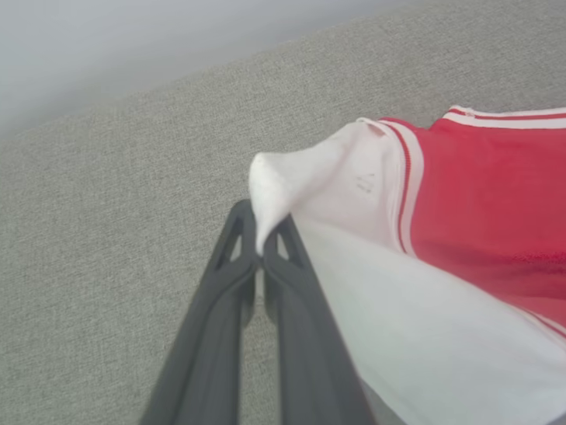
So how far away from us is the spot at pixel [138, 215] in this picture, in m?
Depth: 0.248 meters.
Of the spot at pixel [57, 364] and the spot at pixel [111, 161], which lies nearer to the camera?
the spot at pixel [57, 364]
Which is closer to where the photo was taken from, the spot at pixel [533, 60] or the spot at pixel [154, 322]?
That's the spot at pixel [154, 322].
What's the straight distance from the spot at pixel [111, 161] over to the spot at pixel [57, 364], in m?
They're about 0.137 meters apart.
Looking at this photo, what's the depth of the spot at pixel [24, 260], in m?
Looks like 0.245 meters.
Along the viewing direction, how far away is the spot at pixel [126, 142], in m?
I'd say 0.278 meters.
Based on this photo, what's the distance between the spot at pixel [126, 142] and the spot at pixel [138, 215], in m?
approx 0.067 meters
